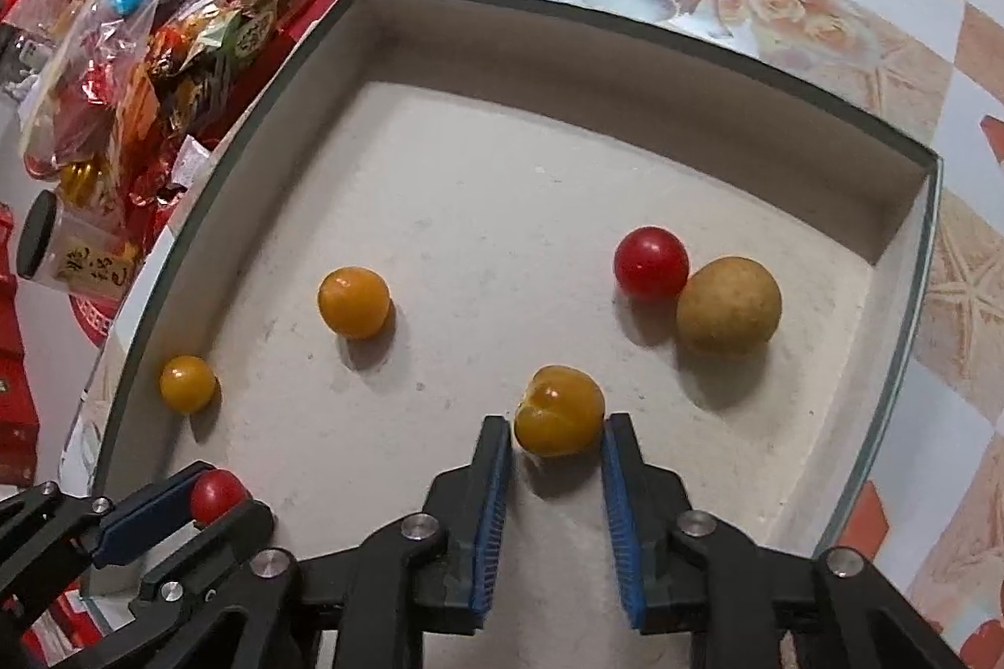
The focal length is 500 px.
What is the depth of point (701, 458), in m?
0.124
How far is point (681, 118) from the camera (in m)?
0.146
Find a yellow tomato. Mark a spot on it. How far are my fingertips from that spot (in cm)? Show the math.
Where the fingertips would meet: pixel (557, 444), depth ~ 12.9 cm
Yellow tomato: pixel (560, 411), depth ~ 11.1 cm
Ahead = object depth - fingertip depth = 11.1 - 12.9 = -1.8 cm
Right of the fingertips ~ 0.0 cm
Down from the fingertips ~ -1.3 cm
Straight-line distance = sqrt(ahead**2 + right**2 + down**2) = sqrt((-1.8)**2 + 0.0**2 + (-1.3)**2) = 2.2 cm
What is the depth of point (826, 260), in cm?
13.2
